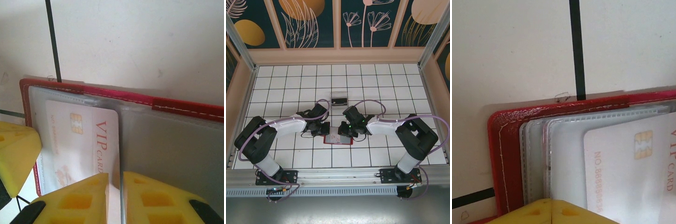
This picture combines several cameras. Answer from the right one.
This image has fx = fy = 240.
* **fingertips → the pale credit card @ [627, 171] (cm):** 4
